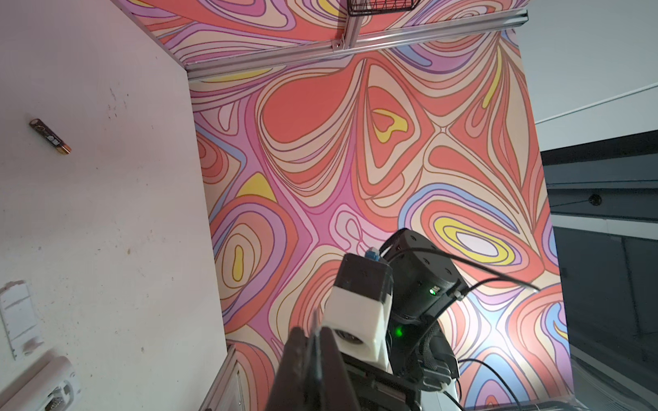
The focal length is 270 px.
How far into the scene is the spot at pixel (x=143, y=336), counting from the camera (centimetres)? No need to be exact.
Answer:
40 cm
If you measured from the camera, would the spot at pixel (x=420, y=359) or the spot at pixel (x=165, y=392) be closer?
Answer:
The spot at pixel (x=420, y=359)
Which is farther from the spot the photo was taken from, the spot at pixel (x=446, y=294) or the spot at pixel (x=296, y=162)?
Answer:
The spot at pixel (x=296, y=162)
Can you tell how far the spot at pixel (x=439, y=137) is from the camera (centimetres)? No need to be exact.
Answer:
79 cm
